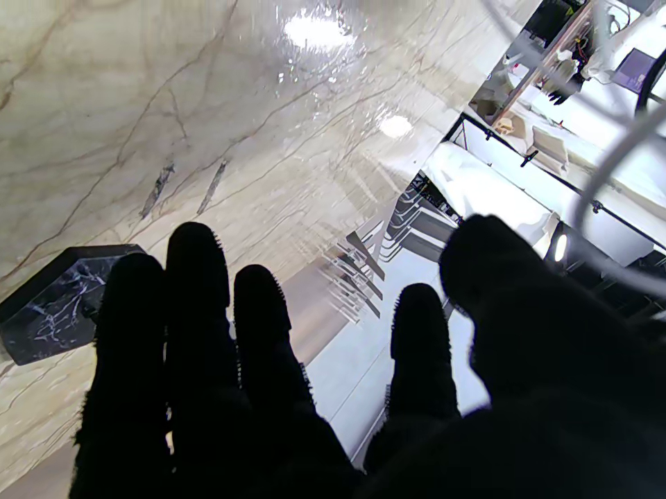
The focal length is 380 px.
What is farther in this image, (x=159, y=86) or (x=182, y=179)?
(x=182, y=179)

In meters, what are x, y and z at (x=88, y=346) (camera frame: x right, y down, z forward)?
(-0.196, 0.078, 0.284)

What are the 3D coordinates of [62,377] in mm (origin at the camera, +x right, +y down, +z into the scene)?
(-219, 104, 284)

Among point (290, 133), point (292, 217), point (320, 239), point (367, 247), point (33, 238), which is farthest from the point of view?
point (367, 247)

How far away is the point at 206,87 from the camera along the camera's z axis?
203 millimetres

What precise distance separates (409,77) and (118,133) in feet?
1.237

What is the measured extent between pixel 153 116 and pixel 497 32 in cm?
66.0

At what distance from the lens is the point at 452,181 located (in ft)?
13.904

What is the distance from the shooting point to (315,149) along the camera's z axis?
1.244 feet

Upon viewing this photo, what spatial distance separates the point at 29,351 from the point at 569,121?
152.13 inches

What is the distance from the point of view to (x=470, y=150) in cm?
441.7

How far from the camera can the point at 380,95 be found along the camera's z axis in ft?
1.396

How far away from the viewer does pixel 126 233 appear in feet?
0.751

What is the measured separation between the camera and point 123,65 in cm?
15.3

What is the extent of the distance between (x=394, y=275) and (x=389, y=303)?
0.443 feet

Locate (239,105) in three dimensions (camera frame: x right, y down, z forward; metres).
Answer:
(-0.060, -0.092, 0.236)

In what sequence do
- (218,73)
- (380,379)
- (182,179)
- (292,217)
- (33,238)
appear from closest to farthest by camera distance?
(33,238), (218,73), (182,179), (292,217), (380,379)

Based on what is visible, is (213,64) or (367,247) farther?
(367,247)

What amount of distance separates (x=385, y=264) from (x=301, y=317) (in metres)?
0.405

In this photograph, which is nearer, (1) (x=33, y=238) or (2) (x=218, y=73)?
(1) (x=33, y=238)

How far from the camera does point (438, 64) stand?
51.5cm

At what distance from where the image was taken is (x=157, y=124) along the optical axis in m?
0.191

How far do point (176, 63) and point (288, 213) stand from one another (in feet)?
0.911
